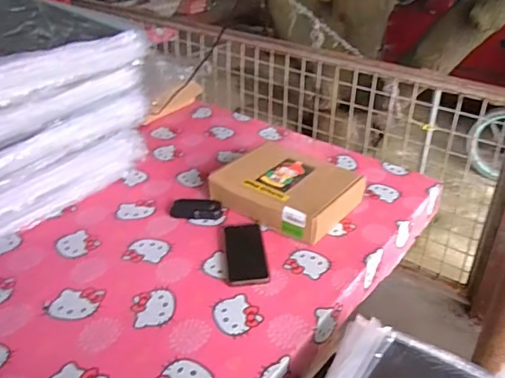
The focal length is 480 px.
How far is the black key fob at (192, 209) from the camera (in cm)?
102.5
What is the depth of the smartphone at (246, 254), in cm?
91.0
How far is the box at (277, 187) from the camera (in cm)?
105.0
